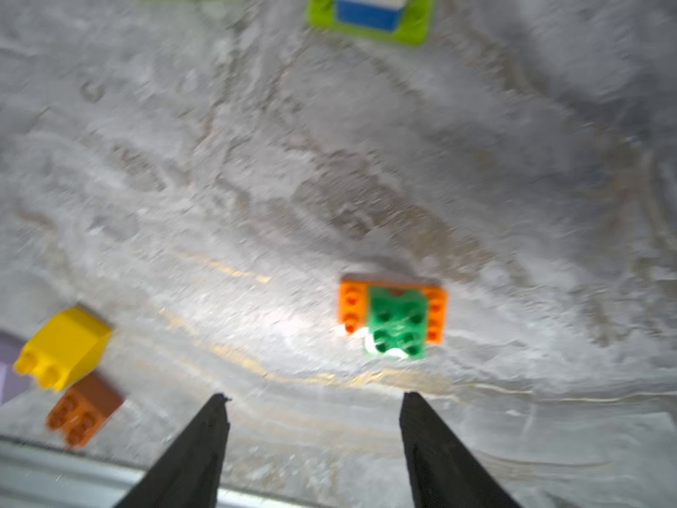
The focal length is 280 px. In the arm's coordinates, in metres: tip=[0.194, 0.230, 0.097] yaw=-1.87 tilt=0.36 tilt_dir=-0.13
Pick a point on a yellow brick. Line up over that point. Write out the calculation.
Yellow brick: at (63, 352)
Spot straight below the gripper: (328, 316)
Error right in the image ~ -0.167 m
Error up in the image ~ -0.020 m
Image right, in the arm's axes = (cos(yaw), sin(yaw)) = (cos(-1.87), sin(-1.87)) = (-0.295, -0.956)
Image up, in the arm's axes = (-sin(yaw), cos(yaw)) = (0.956, -0.295)
Move = error right * image right + error up * image up = -0.167 * (-0.295, -0.956) + (-0.020) * (0.956, -0.295) = (0.030, 0.166) m
New position = tip + move = (0.194, 0.230) + (0.030, 0.166) = (0.224, 0.396) m
Distance to move = sqrt(0.030**2 + 0.166**2) = 0.169 m
Lined up before moving (within 0.02 m)? 0.169 >= 0.02, so no
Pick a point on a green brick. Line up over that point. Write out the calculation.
Green brick: at (399, 307)
Spot straight below the gripper: (328, 316)
Error right in the image ~ 0.038 m
Error up in the image ~ 0.015 m
Image right, in the arm's axes = (cos(yaw), sin(yaw)) = (cos(-1.87), sin(-1.87)) = (-0.295, -0.956)
Image up, in the arm's axes = (-sin(yaw), cos(yaw)) = (0.956, -0.295)
Move = error right * image right + error up * image up = 0.038 * (-0.295, -0.956) + 0.015 * (0.956, -0.295) = (0.003, -0.041) m
New position = tip + move = (0.194, 0.230) + (0.003, -0.041) = (0.197, 0.189) m
Distance to move = sqrt(0.003**2 + (-0.041)**2) = 0.041 m
Lined up before moving (within 0.02 m)? 0.041 >= 0.02, so no
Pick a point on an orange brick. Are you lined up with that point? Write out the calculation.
Orange brick: at (91, 401)
Spot straight below the gripper: (328, 316)
Error right in the image ~ -0.160 m
Error up in the image ~ -0.058 m
Image right, in the arm's axes = (cos(yaw), sin(yaw)) = (cos(-1.87), sin(-1.87)) = (-0.295, -0.956)
Image up, in the arm's axes = (-sin(yaw), cos(yaw)) = (0.956, -0.295)
Move = error right * image right + error up * image up = -0.160 * (-0.295, -0.956) + (-0.058) * (0.956, -0.295) = (-0.008, 0.170) m
New position = tip + move = (0.194, 0.230) + (-0.008, 0.170) = (0.186, 0.400) m
Distance to move = sqrt((-0.008)**2 + 0.170**2) = 0.170 m
Lined up (within 0.02 m)? 0.170 >= 0.02, so no
